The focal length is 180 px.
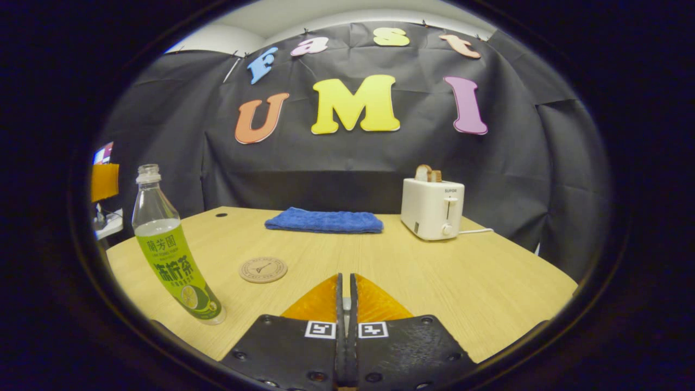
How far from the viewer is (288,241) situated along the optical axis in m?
0.40

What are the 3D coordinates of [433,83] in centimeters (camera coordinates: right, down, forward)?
(34.9, -54.9, 49.9)

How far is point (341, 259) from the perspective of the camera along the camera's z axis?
0.32 metres

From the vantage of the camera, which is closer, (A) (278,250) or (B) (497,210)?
(A) (278,250)

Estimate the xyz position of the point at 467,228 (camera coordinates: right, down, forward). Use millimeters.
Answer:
(386, 105, 461)

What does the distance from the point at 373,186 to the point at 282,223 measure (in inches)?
13.79

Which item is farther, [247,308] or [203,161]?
[203,161]

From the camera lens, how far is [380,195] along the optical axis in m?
0.63

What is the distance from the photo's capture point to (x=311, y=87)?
2.051 feet

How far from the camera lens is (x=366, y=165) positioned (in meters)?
0.62

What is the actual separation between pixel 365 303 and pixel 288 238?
1.201 ft

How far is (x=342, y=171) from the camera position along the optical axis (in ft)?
2.10

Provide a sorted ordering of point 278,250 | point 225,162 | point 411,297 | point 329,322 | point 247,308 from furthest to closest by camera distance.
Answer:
point 225,162 → point 278,250 → point 411,297 → point 247,308 → point 329,322

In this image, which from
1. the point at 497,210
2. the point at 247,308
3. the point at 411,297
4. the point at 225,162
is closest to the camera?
the point at 247,308

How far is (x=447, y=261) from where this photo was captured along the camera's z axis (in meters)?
0.29

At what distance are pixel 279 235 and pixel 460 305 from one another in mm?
440

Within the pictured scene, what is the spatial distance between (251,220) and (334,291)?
1.817 ft

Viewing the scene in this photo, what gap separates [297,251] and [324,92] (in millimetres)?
718

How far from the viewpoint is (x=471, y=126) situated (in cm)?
47.6

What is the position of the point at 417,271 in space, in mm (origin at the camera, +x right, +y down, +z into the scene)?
(123, 145, 269)

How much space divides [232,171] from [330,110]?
59.0 centimetres

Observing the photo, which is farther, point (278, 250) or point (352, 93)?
point (352, 93)

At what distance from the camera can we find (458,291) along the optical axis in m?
0.19
